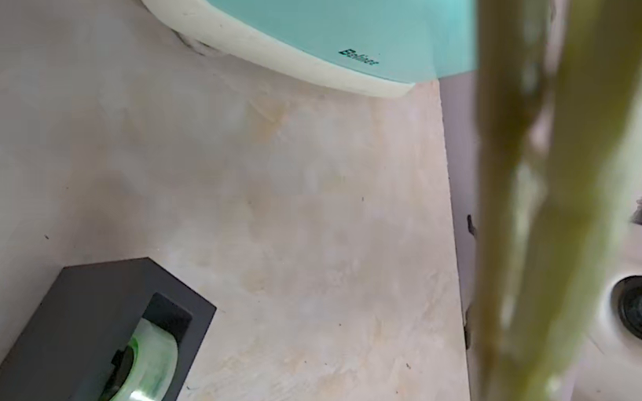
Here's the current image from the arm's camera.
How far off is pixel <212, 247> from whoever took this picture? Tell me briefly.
Seen from the camera, pixel <212, 247> lies at a depth of 36 cm.
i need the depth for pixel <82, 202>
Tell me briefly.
The camera sees pixel <82, 202> at a depth of 30 cm.
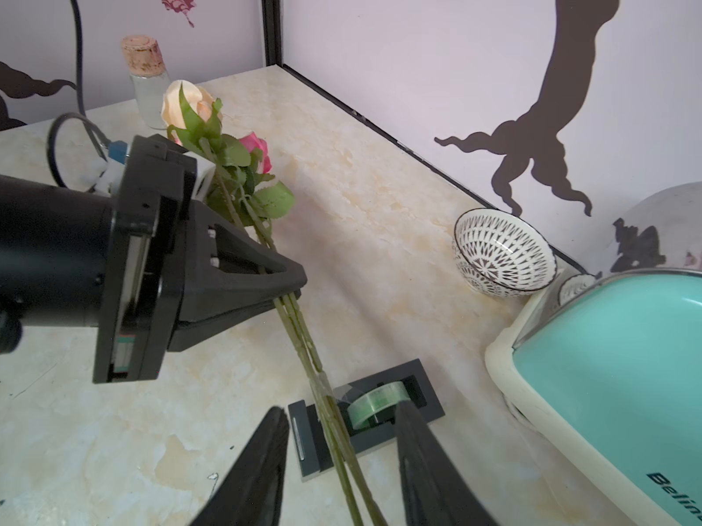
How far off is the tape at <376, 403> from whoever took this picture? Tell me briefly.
Seen from the camera, the tape at <376, 403> lies at a depth of 22 cm.
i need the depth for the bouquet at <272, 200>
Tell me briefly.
The camera sees the bouquet at <272, 200> at a depth of 24 cm.
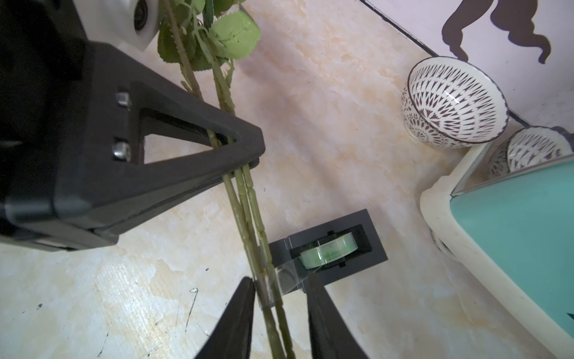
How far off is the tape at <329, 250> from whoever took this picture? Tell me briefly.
Seen from the camera, the tape at <329, 250> lies at a depth of 16 cm.
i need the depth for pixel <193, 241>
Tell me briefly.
The camera sees pixel <193, 241> at a depth of 22 cm.
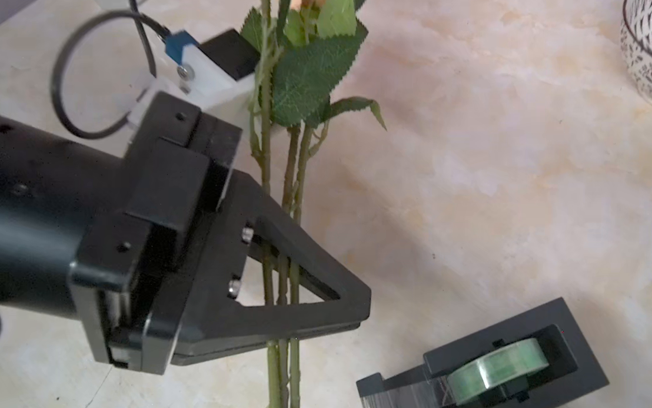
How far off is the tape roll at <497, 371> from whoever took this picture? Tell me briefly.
Seen from the camera, the tape roll at <497, 371> lies at a depth of 16 cm.
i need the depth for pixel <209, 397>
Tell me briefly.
The camera sees pixel <209, 397> at a depth of 26 cm.
